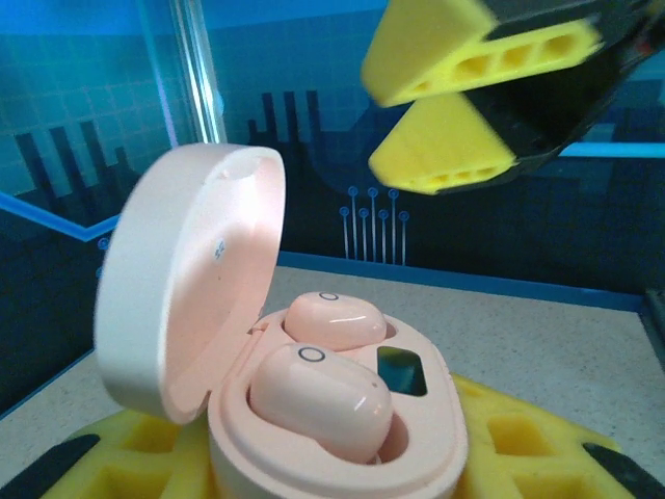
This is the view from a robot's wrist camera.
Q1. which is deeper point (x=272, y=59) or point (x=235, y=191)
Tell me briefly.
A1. It would be point (x=272, y=59).

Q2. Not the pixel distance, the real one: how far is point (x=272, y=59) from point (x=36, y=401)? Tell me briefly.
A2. I get 0.589 m.

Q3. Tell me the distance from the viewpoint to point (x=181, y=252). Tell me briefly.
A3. Roughly 0.042 m from the viewpoint.

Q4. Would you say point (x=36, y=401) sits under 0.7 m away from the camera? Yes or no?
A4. yes

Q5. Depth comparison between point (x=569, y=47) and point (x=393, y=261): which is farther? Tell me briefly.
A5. I think point (x=393, y=261).

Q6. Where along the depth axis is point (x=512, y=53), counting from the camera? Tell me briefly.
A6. Roughly 0.113 m from the viewpoint.

